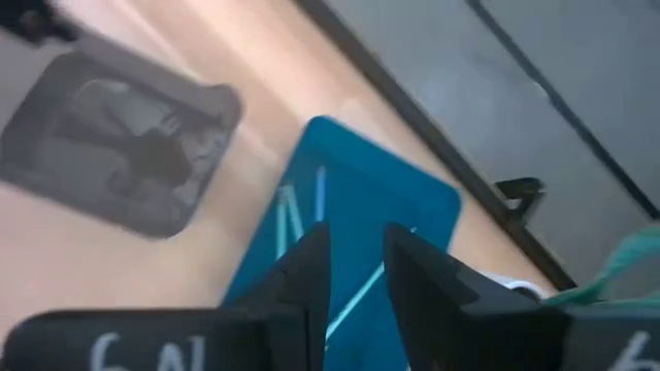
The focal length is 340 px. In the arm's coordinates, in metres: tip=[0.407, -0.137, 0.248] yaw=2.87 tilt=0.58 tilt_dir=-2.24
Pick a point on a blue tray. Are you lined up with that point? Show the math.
Blue tray: at (352, 186)
Where the gripper would land: (278, 240)
Offset right in the image: about 0.084 m
Offset up in the image: about 0.063 m
Image right, in the arm's axes = (cos(yaw), sin(yaw)) = (cos(2.87), sin(2.87)) = (-0.963, 0.268)
Image up, in the arm's axes = (-sin(yaw), cos(yaw)) = (-0.268, -0.963)
Move = offset right * image right + offset up * image up = 0.084 * (-0.963, 0.268) + 0.063 * (-0.268, -0.963) = (-0.098, -0.038) m
New position = tip + move = (0.407, -0.137) + (-0.098, -0.038) = (0.309, -0.175) m
Distance to move = sqrt((-0.098)^2 + (-0.038)^2) = 0.105 m
Lined up (within 0.02 m)? 0.105 >= 0.02, so no
